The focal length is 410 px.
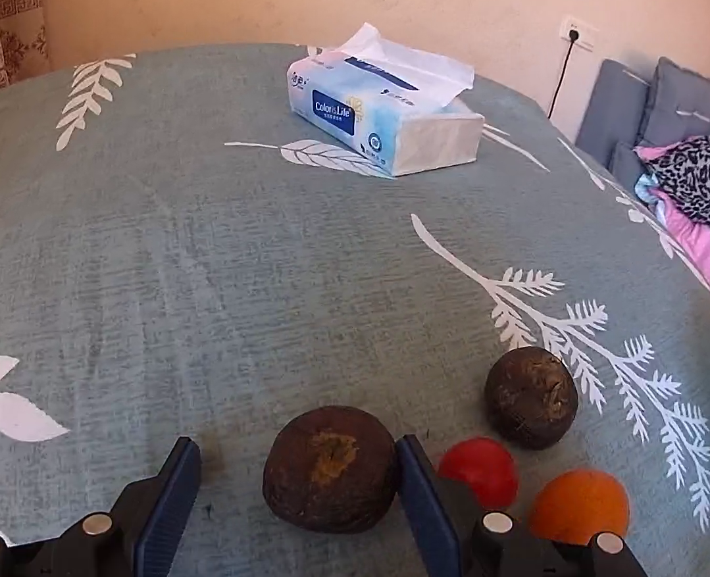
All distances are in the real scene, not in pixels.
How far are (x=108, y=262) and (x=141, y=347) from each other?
0.054 m

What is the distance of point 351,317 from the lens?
166 mm

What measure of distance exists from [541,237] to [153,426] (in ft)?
0.795

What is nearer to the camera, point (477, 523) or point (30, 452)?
point (477, 523)

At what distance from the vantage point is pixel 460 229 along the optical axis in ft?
0.742

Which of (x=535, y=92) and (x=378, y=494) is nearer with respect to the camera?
(x=378, y=494)

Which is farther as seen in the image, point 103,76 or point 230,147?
point 103,76

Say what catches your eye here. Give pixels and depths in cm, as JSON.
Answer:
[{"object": "tissue pack", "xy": [385, 110], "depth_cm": 23.0}, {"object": "orange", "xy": [580, 506], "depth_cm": 9.5}, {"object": "small red fruit", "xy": [481, 470], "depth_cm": 11.4}, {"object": "teal leaf-print cloth", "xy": [168, 275], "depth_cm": 16.2}, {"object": "dark brown fruit", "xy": [329, 469], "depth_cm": 9.9}]

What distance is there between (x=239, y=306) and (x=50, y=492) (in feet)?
0.335

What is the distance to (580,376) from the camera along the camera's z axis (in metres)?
0.170

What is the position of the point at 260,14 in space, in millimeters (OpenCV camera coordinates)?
(-195, -676, 805)

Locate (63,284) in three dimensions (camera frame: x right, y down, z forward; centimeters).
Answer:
(-12.8, -0.6, 14.7)

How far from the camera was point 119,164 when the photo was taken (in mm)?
216

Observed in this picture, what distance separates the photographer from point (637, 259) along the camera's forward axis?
0.265m

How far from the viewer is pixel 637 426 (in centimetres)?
15.6

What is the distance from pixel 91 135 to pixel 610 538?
34.9 centimetres

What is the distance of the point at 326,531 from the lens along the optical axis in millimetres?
99

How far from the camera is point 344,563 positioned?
10.0 centimetres
